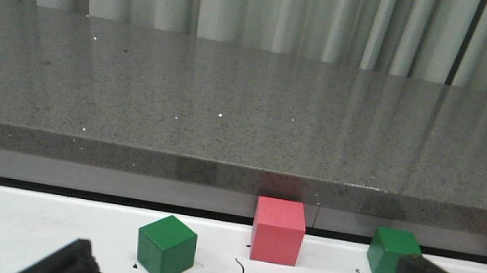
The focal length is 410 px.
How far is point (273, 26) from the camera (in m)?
1.049
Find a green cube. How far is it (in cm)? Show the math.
Position in the image: (166, 243)
Opposite edges: (138, 261), (194, 233)
Size in the image = √((194 - 138)² + (261 - 233)²) = 63 px
Real size ≈ 7.3 cm
Distance = focal length · real size / size in the image = 410 · 7.3 / 63 = 47.5 cm
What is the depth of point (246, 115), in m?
0.672
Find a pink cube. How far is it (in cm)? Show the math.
Position in the image: (278, 229)
Opposite edges: (273, 262), (283, 200)
Size in the image = √((283 - 273)² + (262 - 200)²) = 63 px
Real size ≈ 8.0 cm
Distance = focal length · real size / size in the image = 410 · 8.0 / 63 = 52.1 cm
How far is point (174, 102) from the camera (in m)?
0.663
